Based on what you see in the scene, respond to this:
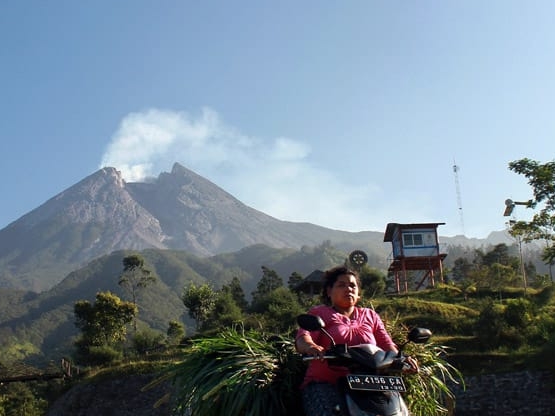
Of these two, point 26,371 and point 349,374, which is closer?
point 349,374

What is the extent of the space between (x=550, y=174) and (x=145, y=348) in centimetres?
2594

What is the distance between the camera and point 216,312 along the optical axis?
41.8 metres

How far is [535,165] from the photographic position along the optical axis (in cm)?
3061

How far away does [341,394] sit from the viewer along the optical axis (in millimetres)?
3925

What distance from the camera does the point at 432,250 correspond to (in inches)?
1937

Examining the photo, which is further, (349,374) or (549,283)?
(549,283)

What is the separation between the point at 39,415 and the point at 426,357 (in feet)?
145

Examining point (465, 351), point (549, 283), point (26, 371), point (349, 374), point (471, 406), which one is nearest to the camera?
point (349, 374)

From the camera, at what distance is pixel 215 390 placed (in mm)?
4508

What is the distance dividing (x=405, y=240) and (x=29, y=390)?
3073cm

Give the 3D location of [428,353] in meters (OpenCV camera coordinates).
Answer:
(1.15, 1.12, 5.09)

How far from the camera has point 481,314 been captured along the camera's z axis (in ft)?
97.8

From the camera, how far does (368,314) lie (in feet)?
15.6

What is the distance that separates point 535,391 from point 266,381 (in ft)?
61.3

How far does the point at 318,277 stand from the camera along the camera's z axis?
48221 mm

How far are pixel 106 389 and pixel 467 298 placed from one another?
76.7 ft

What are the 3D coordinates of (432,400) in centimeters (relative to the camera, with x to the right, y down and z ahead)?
(118, 147, 504)

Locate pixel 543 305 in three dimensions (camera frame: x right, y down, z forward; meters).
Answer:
(14.73, 5.47, 37.38)

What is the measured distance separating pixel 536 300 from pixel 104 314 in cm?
2673

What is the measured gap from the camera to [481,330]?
28489mm

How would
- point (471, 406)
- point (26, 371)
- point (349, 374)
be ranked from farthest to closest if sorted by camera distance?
point (26, 371) → point (471, 406) → point (349, 374)

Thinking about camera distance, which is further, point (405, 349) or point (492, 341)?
point (492, 341)
